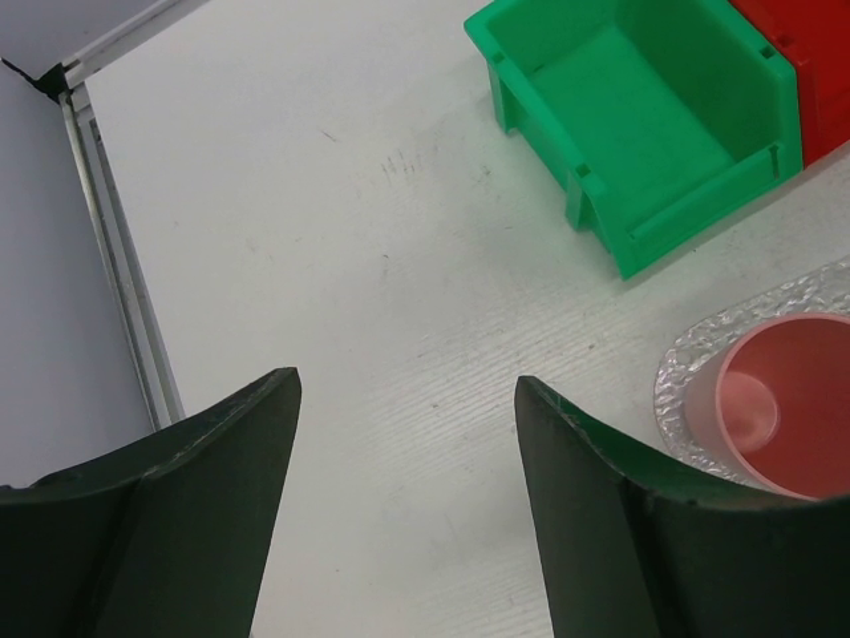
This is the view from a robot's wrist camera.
my fingertips and the red plastic bin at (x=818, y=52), less than 500 mm apart?
=> yes
